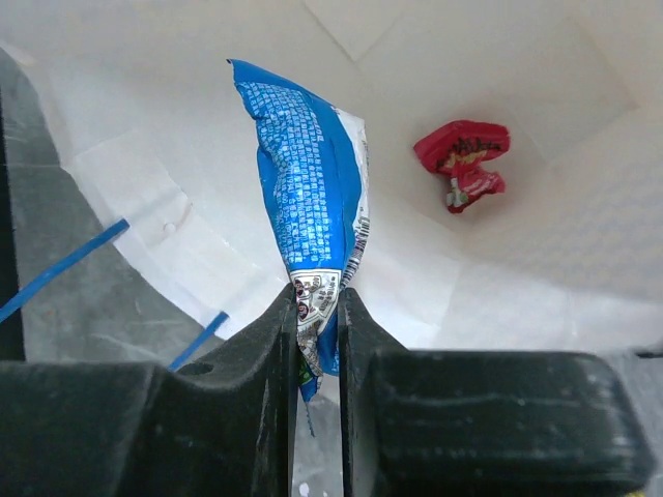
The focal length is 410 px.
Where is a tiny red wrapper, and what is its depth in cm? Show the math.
Pixel: (463, 159)
Edge pixels: (452, 122), (488, 194)
Apparent span = √((488 - 452)² + (194 - 122)²) = 80 px
Physical span ≈ 7.1 cm
Distance = focal length × physical span / apparent span = 410 × 7.1 / 80 = 36.4 cm
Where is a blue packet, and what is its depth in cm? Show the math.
Pixel: (306, 198)
Edge pixels: (272, 229), (367, 209)
Apparent span = √((367 - 272)² + (229 - 209)²) = 97 px
Physical span ≈ 3.2 cm
Distance = focal length × physical span / apparent span = 410 × 3.2 / 97 = 13.5 cm
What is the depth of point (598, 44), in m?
0.312
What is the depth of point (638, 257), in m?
0.257
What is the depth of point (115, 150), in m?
0.258
